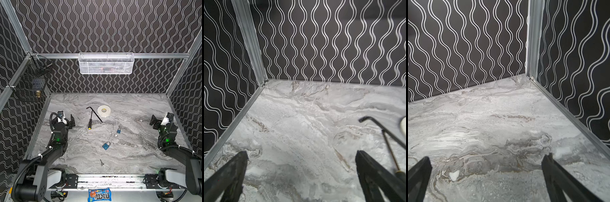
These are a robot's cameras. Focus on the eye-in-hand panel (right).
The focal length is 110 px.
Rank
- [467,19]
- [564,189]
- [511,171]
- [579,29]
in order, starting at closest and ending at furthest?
[564,189] → [511,171] → [579,29] → [467,19]

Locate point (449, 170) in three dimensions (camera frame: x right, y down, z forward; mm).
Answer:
(-126, 139, 222)

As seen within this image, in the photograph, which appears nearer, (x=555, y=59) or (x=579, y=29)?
(x=579, y=29)

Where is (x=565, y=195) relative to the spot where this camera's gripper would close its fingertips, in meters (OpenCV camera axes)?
(0.061, 0.018, 0.003)

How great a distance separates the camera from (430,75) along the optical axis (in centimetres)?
40.8

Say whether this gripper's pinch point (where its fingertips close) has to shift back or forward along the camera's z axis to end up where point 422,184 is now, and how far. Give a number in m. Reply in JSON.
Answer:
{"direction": "back", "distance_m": 0.021}

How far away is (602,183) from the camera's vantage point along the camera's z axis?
22.4 centimetres

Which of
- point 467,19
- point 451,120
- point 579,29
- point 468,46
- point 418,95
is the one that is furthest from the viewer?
point 418,95

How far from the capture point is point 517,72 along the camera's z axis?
537 millimetres

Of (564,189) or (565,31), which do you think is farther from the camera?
(565,31)

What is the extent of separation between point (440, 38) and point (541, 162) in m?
0.459

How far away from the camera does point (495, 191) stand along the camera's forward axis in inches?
8.02

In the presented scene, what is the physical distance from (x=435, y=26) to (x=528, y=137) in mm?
433

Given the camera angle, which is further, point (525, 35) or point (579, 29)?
point (525, 35)

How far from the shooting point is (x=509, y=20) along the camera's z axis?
412 millimetres

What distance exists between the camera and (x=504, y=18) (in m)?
0.401

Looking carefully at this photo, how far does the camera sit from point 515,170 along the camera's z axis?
0.757ft

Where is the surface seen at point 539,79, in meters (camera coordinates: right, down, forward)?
(0.127, -0.090, 0.539)

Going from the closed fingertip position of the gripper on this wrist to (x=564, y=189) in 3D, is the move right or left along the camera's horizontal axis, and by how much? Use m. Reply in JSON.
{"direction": "right", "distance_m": 0.053}

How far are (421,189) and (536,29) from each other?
500mm

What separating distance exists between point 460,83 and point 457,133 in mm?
253

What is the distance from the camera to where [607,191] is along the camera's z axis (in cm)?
21.6

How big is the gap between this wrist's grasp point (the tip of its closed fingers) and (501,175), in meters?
0.156

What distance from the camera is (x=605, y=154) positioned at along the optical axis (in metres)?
0.262

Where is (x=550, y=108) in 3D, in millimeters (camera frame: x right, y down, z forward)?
(112, 18, 354)

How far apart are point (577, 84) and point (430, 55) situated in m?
0.489

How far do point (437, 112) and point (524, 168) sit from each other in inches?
12.27
